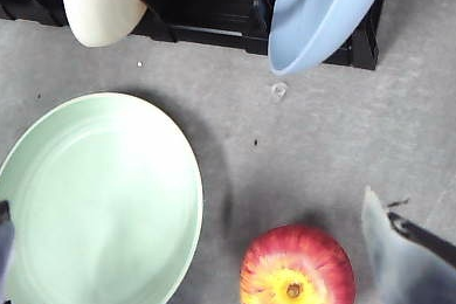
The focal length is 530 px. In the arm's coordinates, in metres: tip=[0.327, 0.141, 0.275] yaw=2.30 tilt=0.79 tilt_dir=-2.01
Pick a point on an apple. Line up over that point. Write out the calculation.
Apple: pixel (296, 270)
Going straight down, the gripper lands at: (312, 266)
Gap right in the image ≈ -0.010 m
Gap up in the image ≈ -0.002 m
Image right, in the arm's axes = (cos(yaw), sin(yaw)) = (cos(2.30), sin(2.30)) = (-0.666, 0.746)
Image up, in the arm's axes = (-sin(yaw), cos(yaw)) = (-0.746, -0.666)
Move = gap right · image right + gap up · image up = -0.010 · (-0.666, 0.746) + (-0.002) · (-0.746, -0.666) = (0.008, -0.006) m
Goal = tip + move = (0.327, 0.141) + (0.008, -0.006) = (0.335, 0.135) m
Distance to move = √(0.008² + (-0.006)²) = 0.010 m
Lined up already (within 0.02 m)? 0.010 < 0.02, so yes
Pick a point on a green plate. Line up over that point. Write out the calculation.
Green plate: pixel (98, 182)
Going straight down, the gripper lands at: (312, 266)
Gap right in the image ≈ -0.184 m
Gap up in the image ≈ 0.073 m
Image right, in the arm's axes = (cos(yaw), sin(yaw)) = (cos(2.30), sin(2.30)) = (-0.666, 0.746)
Image up, in the arm's axes = (-sin(yaw), cos(yaw)) = (-0.746, -0.666)
Move = gap right · image right + gap up · image up = -0.184 · (-0.666, 0.746) + 0.073 · (-0.746, -0.666) = (0.068, -0.186) m
Goal = tip + move = (0.327, 0.141) + (0.068, -0.186) = (0.395, -0.045) m
Distance to move = √(0.068² + (-0.186)²) = 0.198 m
Lined up already (within 0.02 m)? 0.198 ≥ 0.02, so no
